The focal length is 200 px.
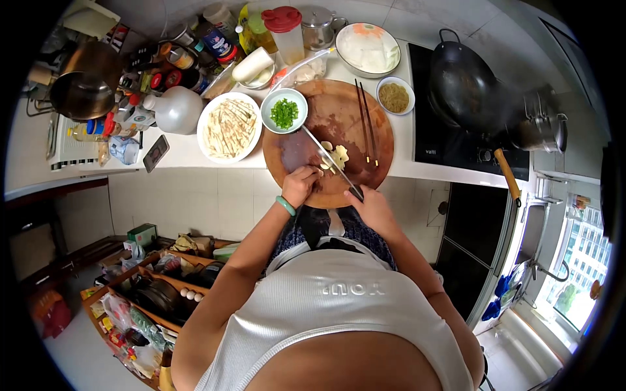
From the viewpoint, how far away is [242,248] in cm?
41.4

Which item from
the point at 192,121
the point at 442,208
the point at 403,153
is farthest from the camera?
the point at 442,208

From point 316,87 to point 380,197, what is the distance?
35.2cm

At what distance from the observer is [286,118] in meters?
0.515

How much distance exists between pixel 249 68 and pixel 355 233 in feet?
1.739

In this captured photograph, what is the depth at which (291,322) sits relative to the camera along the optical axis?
18.7cm

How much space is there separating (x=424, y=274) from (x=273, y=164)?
0.468 metres

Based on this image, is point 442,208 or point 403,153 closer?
point 403,153

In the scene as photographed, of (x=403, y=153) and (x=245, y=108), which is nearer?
(x=245, y=108)

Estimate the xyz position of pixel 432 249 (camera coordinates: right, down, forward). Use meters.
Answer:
(1.100, 0.504, 1.509)

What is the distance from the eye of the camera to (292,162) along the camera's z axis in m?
0.552

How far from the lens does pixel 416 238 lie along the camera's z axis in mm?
1537

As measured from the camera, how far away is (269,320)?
0.188 m

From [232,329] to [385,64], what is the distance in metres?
0.736

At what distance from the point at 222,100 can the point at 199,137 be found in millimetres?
134

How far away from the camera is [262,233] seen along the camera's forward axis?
1.461ft

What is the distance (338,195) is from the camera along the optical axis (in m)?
0.563

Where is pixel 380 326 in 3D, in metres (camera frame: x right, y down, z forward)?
(0.079, 0.152, 0.181)

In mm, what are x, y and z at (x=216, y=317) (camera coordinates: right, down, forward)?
(-118, 157, 198)

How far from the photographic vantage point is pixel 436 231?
1478mm

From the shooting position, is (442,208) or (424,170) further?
(442,208)

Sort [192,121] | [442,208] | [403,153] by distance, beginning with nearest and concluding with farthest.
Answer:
1. [192,121]
2. [403,153]
3. [442,208]

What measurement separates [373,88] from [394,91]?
0.233 feet
